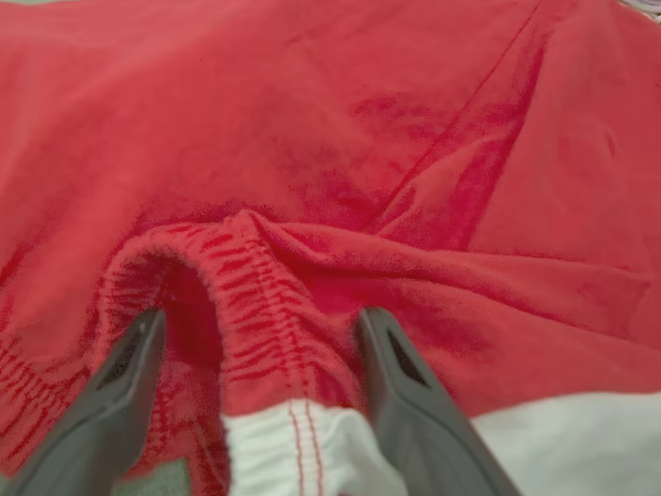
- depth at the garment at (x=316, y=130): 12.6 cm
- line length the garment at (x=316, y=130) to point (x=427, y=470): 8.4 cm
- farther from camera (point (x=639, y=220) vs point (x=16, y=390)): point (x=639, y=220)
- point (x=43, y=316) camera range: 8.6 cm
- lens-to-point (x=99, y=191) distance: 9.3 cm
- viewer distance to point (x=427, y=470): 7.2 cm
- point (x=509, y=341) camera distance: 10.9 cm
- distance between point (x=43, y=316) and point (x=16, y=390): 1.5 cm
